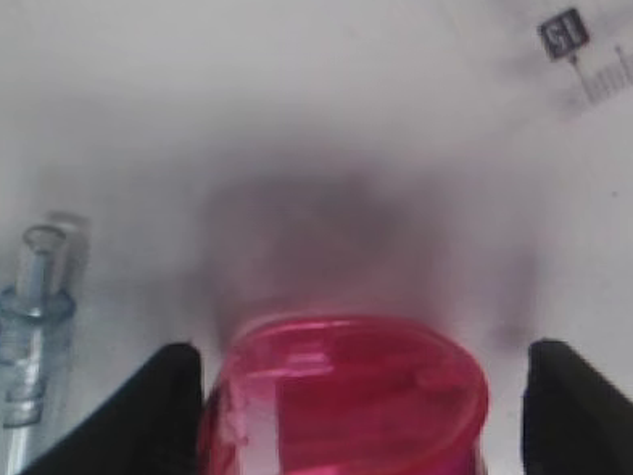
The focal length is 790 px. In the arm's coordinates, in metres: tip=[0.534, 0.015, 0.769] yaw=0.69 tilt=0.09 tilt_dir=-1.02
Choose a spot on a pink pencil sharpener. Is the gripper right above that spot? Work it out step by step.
Pink pencil sharpener: at (347, 443)
Where the gripper would land: (365, 398)
Offset right in the image ≈ -0.002 m
Offset up in the image ≈ 0.010 m, ignoring height (the point only appears below the landing spot because of the viewpoint)
Image right, in the arm's axes = (cos(yaw), sin(yaw)) = (cos(0.69), sin(0.69)) = (0.771, 0.637)
Image up, in the arm's axes = (-sin(yaw), cos(yaw)) = (-0.637, 0.771)
Move = offset right × image right + offset up × image up = -0.002 × (0.771, 0.637) + 0.010 × (-0.637, 0.771) = (-0.008, 0.006) m
Goal = tip + move = (0.534, 0.015) + (-0.008, 0.006) = (0.526, 0.021) m
Length of the move = √((-0.008)² + 0.006²) = 0.010 m
Lined up (within 0.02 m)? 0.010 < 0.02, so yes
